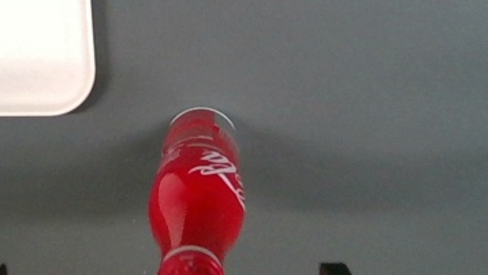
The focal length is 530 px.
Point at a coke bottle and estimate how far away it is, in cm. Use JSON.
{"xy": [197, 222], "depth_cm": 24.6}
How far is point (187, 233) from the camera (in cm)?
23.9
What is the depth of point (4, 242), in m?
0.413
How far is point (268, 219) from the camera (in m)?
0.403
